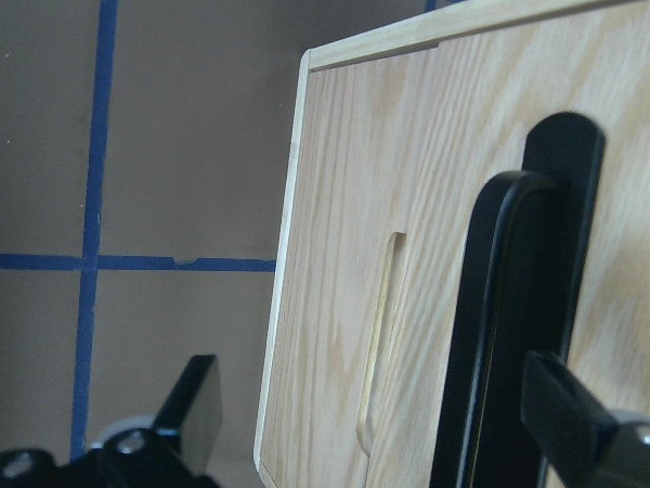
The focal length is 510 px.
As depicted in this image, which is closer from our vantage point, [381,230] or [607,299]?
[607,299]

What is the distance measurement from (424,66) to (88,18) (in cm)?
20.1

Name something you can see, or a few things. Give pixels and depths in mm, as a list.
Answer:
- handle (488,346): 153 mm

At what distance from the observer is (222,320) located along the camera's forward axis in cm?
37.6

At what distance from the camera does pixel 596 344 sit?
0.15 m

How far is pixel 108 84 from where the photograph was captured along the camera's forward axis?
311 millimetres

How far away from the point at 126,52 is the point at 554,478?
12.31 inches

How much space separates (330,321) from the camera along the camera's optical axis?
0.30 m

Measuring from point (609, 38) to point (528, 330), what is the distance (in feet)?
0.31

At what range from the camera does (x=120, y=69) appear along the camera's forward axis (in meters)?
0.31

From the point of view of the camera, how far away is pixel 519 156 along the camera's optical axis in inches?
7.21

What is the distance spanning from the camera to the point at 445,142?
8.57 inches

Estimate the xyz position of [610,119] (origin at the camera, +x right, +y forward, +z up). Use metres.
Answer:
(0.088, 0.155, 0.038)

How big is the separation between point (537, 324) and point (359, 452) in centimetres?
14.6

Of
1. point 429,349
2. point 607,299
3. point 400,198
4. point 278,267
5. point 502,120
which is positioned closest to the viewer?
point 607,299

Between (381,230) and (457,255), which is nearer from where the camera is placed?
(457,255)

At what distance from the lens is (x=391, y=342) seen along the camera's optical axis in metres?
0.24

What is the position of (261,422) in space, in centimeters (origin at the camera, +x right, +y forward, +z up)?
(-5.0, 39.9, -14.0)
